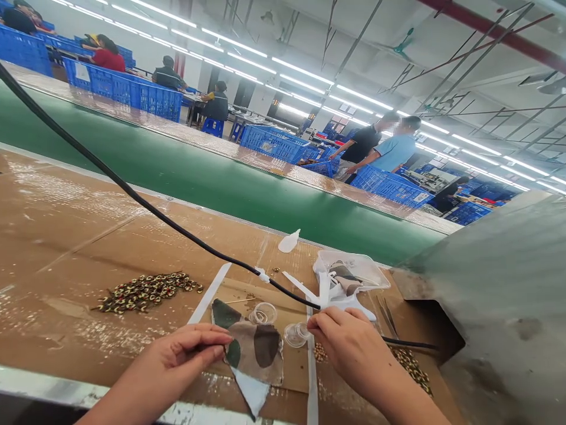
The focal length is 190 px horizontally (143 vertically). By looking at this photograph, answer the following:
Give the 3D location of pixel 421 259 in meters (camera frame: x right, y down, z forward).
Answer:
(0.371, 0.166, 0.510)

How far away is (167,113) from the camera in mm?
1539

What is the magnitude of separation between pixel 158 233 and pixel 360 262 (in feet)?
1.65

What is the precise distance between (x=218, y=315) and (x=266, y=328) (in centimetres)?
7.7

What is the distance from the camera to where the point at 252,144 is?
4.363ft

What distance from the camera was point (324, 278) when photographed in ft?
1.22

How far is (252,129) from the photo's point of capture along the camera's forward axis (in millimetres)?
1282

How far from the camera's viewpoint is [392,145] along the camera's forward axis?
1.80 metres

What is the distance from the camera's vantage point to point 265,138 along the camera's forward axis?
1301 millimetres

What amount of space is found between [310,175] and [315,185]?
0.16 meters

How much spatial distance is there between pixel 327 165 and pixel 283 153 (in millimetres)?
1079

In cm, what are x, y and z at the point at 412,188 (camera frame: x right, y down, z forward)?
(103.0, -25.5, 151.4)

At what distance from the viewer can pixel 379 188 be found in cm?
150.1

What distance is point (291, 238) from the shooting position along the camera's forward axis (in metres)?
0.45

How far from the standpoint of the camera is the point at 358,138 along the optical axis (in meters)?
2.37

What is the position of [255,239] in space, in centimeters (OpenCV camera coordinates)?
(-7.1, 9.3, 47.9)

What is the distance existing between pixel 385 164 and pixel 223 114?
9.135 ft

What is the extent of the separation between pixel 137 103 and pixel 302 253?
1.71 meters
